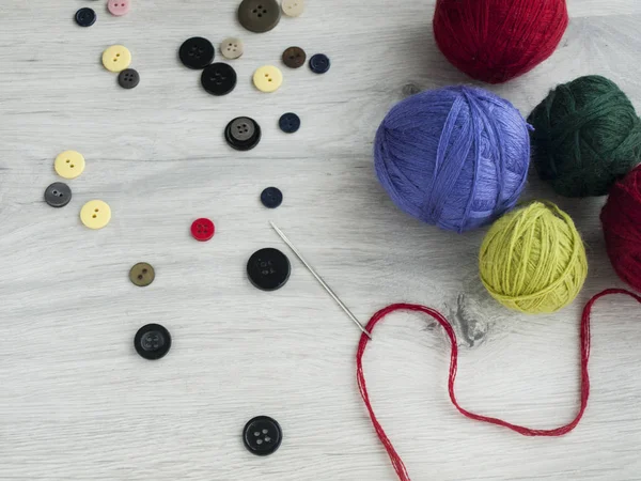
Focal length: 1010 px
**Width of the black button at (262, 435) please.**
Approximately 0.019 m

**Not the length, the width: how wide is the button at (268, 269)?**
Approximately 0.022 m

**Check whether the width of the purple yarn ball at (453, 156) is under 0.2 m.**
Yes

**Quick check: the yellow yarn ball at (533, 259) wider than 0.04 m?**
Yes

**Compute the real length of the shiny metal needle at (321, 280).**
Approximately 0.077 m

